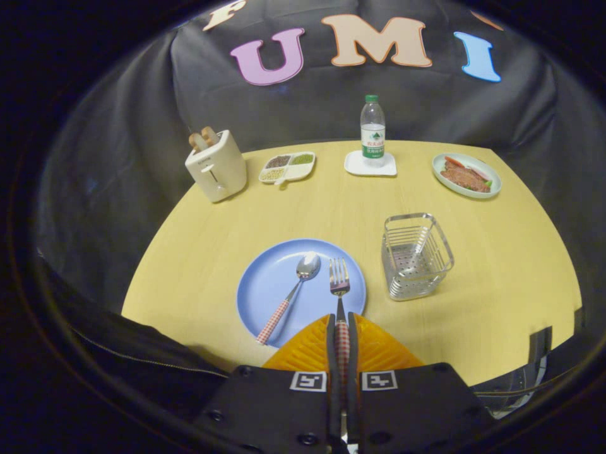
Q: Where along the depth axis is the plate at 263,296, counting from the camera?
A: Approx. 32.5 cm.
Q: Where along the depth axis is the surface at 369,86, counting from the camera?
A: Approx. 51.2 cm.
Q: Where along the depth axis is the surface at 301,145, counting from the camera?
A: Approx. 70.8 cm.
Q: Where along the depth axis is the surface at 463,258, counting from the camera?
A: Approx. 27.6 cm.
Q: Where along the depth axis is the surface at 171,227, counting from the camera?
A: Approx. 54.7 cm.
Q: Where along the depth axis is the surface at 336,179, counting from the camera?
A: Approx. 51.1 cm.
